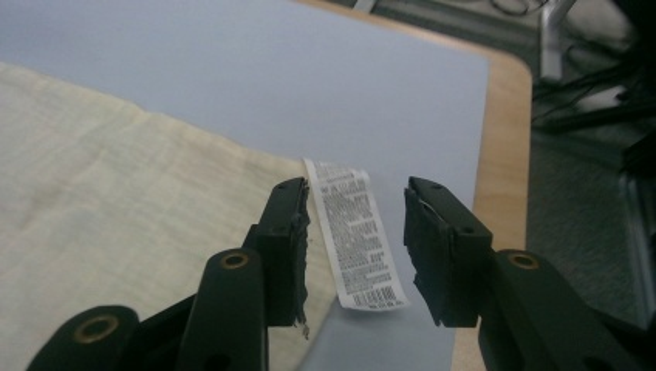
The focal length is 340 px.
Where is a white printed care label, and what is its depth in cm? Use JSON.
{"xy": [356, 235], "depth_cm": 16.9}
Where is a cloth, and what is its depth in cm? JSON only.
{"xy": [116, 209], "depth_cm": 17.1}
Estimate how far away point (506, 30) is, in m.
1.204
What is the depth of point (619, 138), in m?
1.031
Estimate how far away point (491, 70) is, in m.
0.234
